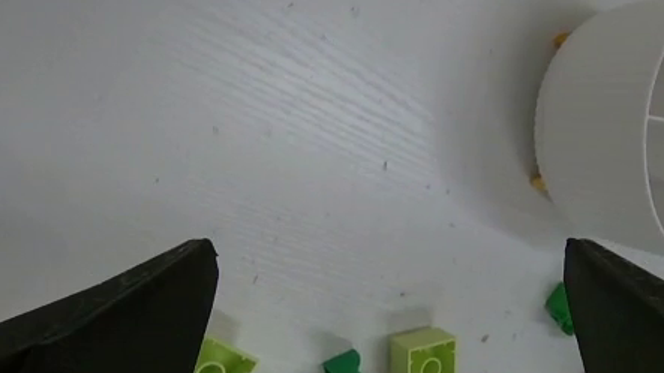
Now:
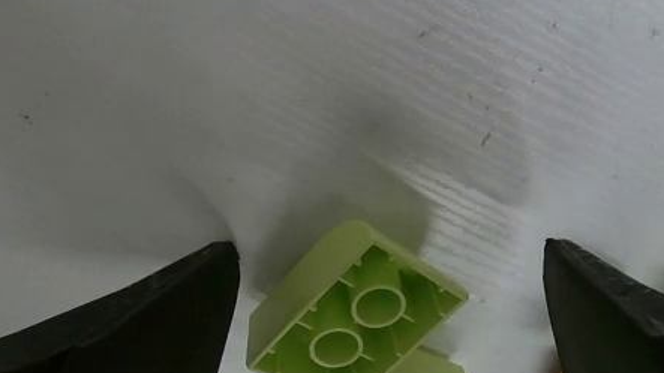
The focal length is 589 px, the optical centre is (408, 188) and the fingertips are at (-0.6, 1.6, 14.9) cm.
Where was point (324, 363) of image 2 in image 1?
out of view
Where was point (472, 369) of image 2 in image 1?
out of view
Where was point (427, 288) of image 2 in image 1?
[236, 361]
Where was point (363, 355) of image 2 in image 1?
out of view
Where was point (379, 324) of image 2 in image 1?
out of view
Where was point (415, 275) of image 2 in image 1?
[228, 353]
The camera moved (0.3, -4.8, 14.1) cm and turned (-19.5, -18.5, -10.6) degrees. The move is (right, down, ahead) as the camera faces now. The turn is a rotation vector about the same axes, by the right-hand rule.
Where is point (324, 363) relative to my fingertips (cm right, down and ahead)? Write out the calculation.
In image 1: out of view, so can't triangulate
Depth by eye: about 14.5 cm
Right of the camera = (x - centre x) * depth / focal length = (324 - 408) * 14.5 / 589 = -2.1 cm
Down from the camera = (y - centre y) * depth / focal length = (363 - 188) * 14.5 / 589 = 4.3 cm
Offset = (right, down, depth) - fingertips = (-2.1, 4.3, 14.5) - (-0.6, 1.6, 14.9) = (-1.5, 2.7, -0.4) cm
If I closed now, would that point be between the fingertips? maybe
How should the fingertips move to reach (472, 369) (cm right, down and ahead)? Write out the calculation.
In image 1: out of view, so can't triangulate
Depth by eye: about 18.8 cm
Right of the camera = (x - centre x) * depth / focal length = (472 - 408) * 18.8 / 589 = 2.0 cm
Down from the camera = (y - centre y) * depth / focal length = (369 - 188) * 18.8 / 589 = 5.8 cm
Offset = (right, down, depth) - fingertips = (2.0, 5.8, 18.8) - (-0.6, 1.6, 14.9) = (2.6, 4.2, 3.9) cm
If I closed now, would that point be between the fingertips? no
